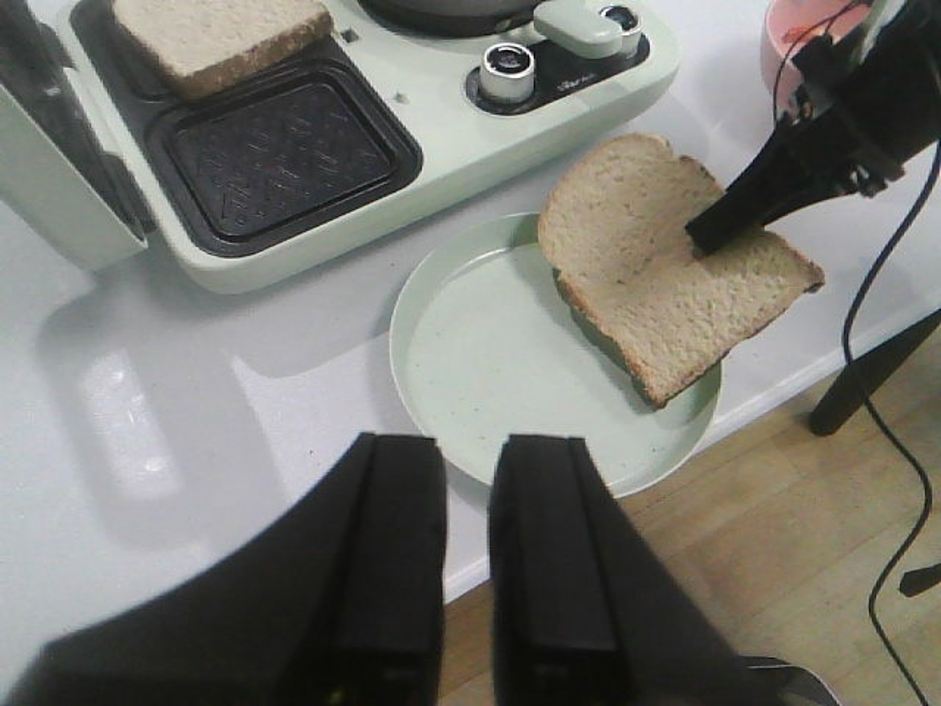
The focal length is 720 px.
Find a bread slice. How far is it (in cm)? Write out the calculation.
Position in the image: (674, 305)
Edges: (588, 153), (738, 340)
Apparent size = sqrt((738 - 588)^2 + (340 - 153)^2) = 240 px
Physical size ≈ 13.2 cm
Depth = focal length * physical size / apparent size = 720 * 13.2 / 240 = 39.6 cm
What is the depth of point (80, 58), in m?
0.455
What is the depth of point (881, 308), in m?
0.448
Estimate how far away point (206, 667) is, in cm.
6.1
